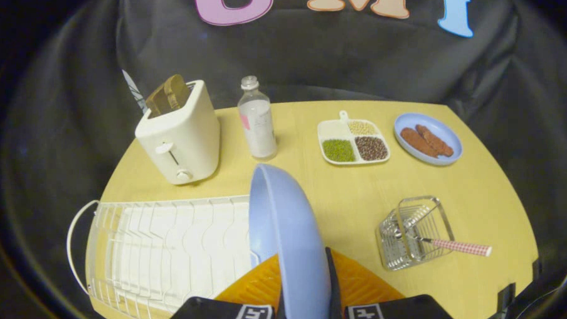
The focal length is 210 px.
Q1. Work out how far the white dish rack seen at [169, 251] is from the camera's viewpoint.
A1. Approximately 29.8 cm.

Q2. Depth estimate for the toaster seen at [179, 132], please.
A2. Approximately 33.1 cm.

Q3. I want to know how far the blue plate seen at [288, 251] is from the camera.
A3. Approximately 8.5 cm.

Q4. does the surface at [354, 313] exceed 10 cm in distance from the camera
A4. No.

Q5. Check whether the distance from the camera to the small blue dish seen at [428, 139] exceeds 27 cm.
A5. Yes.

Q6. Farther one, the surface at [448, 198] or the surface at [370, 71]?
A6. The surface at [370, 71].

